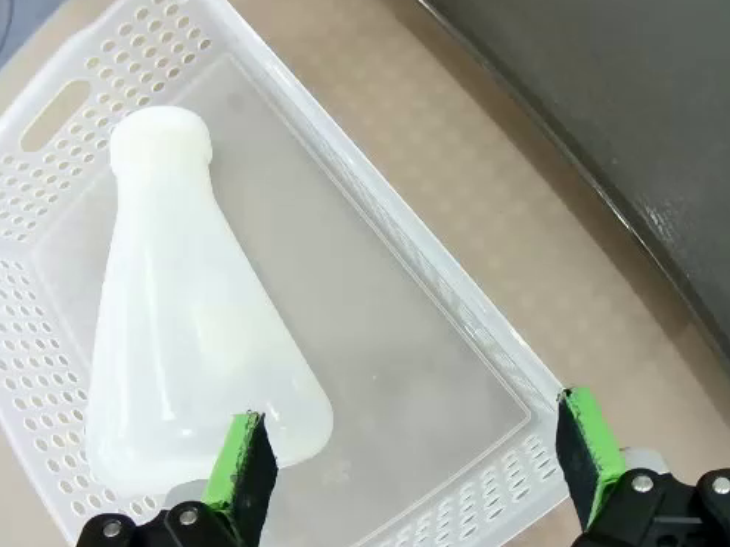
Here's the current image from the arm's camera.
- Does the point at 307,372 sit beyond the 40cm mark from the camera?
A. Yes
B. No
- B
